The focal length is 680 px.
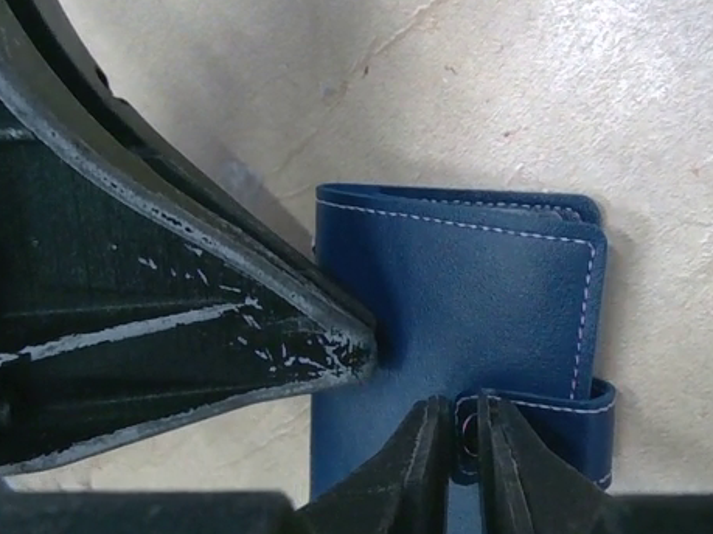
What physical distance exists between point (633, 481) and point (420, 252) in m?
0.07

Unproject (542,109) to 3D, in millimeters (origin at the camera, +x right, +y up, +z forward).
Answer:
(43, 36, 150)

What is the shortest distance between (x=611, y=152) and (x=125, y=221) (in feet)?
0.33

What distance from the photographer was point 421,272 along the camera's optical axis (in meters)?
0.16

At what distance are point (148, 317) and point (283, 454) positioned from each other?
0.299ft

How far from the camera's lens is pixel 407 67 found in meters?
0.17

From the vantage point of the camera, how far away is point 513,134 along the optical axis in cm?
15.5

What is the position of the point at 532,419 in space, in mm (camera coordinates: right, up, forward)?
(39, -34, 145)

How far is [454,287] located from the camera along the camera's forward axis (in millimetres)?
154

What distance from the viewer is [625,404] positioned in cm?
14.9

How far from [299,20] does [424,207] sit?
0.226 ft

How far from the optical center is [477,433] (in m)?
0.15

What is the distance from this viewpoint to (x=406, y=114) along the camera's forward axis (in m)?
0.17

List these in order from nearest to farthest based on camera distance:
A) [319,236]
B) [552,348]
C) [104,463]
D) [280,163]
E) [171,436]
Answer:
[552,348] → [319,236] → [280,163] → [171,436] → [104,463]

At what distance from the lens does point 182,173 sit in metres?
0.15

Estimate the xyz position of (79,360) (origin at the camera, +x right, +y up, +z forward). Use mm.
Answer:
(-53, -18, 141)

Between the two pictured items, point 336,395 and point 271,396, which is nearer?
point 271,396

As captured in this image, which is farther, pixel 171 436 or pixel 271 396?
pixel 171 436

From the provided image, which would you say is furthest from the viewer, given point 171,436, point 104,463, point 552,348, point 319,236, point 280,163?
point 104,463

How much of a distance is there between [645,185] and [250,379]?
0.315ft

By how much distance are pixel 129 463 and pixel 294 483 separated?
76 mm

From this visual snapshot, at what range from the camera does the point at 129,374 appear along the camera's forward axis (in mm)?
146
